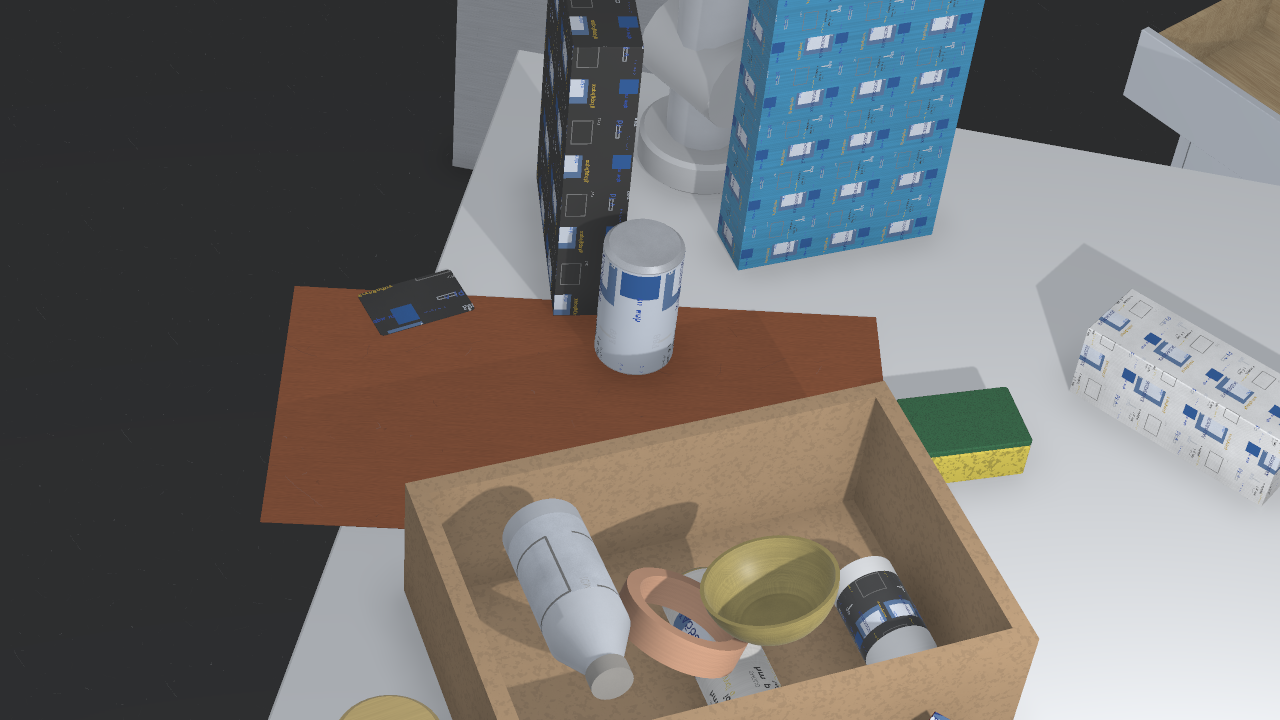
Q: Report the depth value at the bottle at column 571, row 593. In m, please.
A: 1.57m from the camera.
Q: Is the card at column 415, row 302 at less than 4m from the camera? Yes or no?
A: yes
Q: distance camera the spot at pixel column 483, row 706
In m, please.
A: Somewhere near 1.55m.
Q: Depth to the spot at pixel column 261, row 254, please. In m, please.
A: It's roughly 3.24m from the lens.
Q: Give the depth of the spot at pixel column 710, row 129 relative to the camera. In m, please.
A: The camera is 2.06m from the spot at pixel column 710, row 129.
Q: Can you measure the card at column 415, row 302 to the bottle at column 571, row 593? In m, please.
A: Roughly 0.47m in a straight line.
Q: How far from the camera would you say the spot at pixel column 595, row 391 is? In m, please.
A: That's 1.90m.
